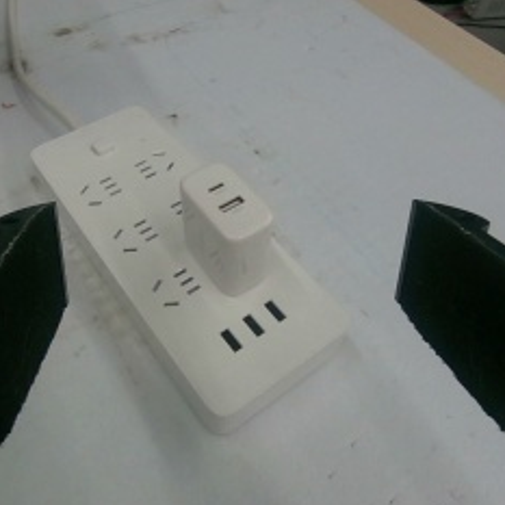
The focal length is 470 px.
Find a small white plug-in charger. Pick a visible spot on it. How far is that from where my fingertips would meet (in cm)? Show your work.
Where the fingertips would meet: pixel (231, 285), depth ≈ 11.2 cm
Small white plug-in charger: pixel (224, 211), depth ≈ 21.2 cm
Ahead = object depth - fingertip depth = 21.2 - 11.2 = 10.0 cm
Right of the fingertips ≈ 0.5 cm
Down from the fingertips ≈ -2.7 cm
Straight-line distance = sqrt(ahead^2 + right^2 + down^2) = sqrt(10.0^2 + 0.5^2 + (-2.7)^2) = 10.4 cm
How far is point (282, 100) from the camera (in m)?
0.384
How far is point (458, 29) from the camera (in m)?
0.460
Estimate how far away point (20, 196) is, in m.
0.326
